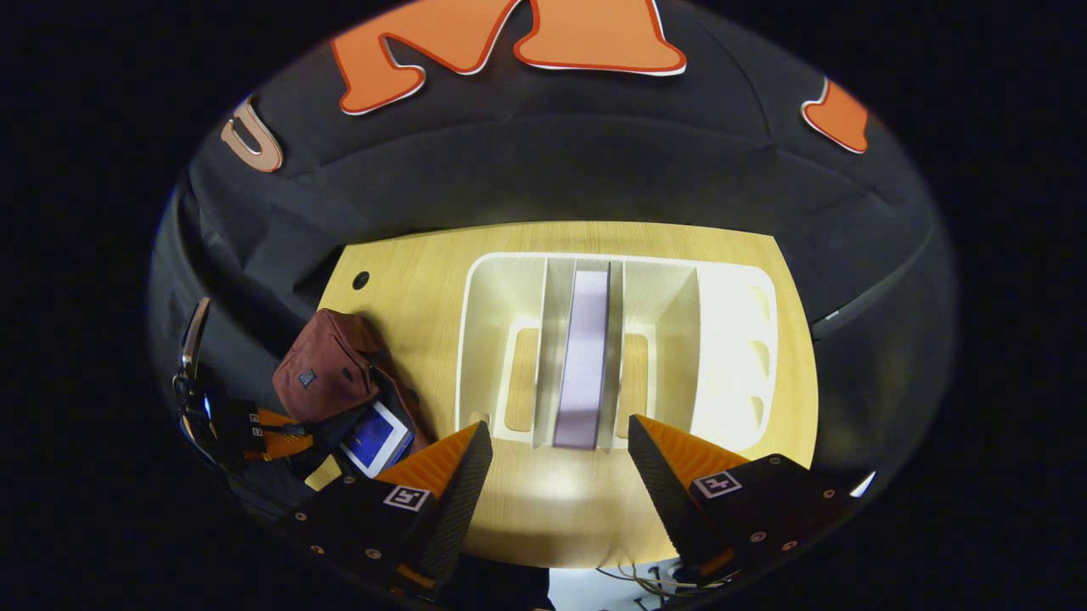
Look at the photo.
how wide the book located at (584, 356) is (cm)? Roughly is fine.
3 centimeters
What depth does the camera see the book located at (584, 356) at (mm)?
181 millimeters
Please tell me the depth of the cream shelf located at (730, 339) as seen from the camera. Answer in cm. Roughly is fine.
23 centimeters
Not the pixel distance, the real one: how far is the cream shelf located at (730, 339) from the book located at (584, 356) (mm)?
171 millimeters
